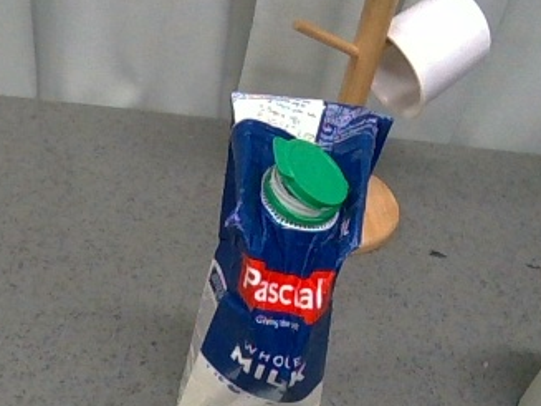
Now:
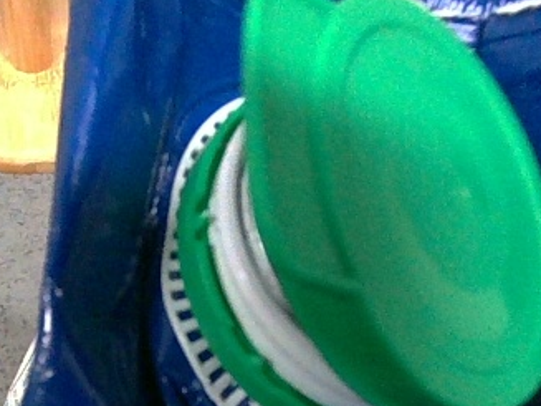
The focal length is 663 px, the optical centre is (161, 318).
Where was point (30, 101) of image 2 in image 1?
hidden
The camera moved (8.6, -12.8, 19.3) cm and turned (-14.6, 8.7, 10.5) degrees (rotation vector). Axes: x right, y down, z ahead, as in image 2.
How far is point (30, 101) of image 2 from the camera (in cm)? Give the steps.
Same point in image 1: hidden, so can't triangulate
Depth by eye ≈ 31.8 cm
